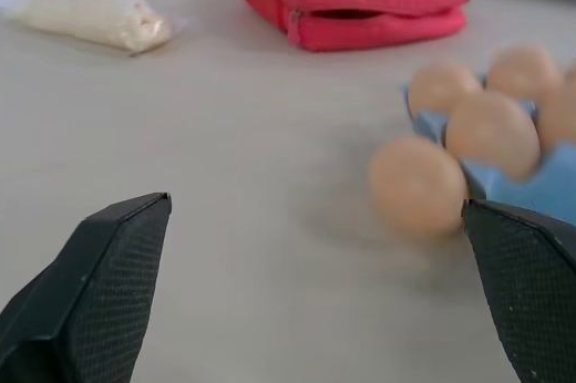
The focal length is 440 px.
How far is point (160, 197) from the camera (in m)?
0.095
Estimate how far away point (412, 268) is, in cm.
17.6
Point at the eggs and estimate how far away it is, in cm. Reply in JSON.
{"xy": [418, 185], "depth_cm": 17.3}
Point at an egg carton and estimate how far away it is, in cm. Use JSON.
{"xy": [554, 183], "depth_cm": 17.6}
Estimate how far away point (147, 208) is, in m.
0.087
